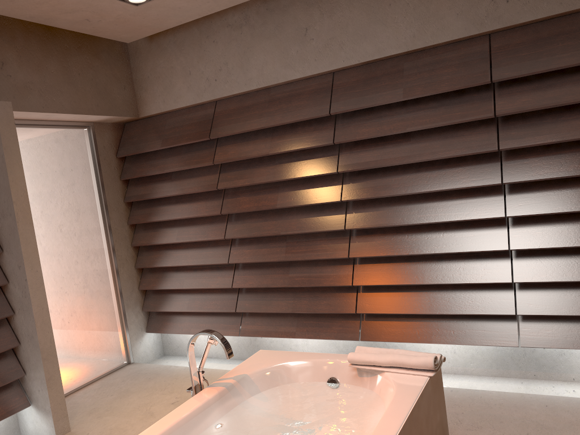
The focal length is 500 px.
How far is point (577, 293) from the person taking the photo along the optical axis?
2.77 meters

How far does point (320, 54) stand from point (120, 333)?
2.71m

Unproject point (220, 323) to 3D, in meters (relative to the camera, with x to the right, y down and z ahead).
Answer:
(-0.55, 0.84, 3.97)

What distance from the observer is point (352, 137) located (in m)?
3.21

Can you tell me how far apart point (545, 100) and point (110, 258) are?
3304 mm

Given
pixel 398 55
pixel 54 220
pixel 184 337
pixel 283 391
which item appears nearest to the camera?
pixel 283 391

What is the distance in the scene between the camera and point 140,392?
352 centimetres

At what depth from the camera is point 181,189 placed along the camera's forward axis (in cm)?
394

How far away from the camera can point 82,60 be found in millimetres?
3677

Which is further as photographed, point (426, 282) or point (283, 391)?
point (426, 282)

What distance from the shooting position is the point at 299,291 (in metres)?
3.62

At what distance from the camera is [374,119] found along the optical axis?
317 centimetres

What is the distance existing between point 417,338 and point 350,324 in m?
0.47

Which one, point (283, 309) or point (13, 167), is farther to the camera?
point (283, 309)

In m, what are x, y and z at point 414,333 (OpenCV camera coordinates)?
(0.80, 0.74, 3.21)

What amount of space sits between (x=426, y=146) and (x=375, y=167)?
13.1 inches

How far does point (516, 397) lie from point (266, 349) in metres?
1.88

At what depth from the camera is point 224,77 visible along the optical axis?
12.1 ft

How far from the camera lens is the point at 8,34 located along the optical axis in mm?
3196

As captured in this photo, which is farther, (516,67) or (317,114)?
(317,114)

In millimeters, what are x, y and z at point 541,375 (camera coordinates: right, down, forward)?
(1512, 950, 3024)

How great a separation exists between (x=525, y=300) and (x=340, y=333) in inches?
47.2

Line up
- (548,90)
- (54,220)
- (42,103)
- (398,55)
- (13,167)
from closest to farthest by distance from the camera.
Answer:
(548,90) < (13,167) < (398,55) < (42,103) < (54,220)
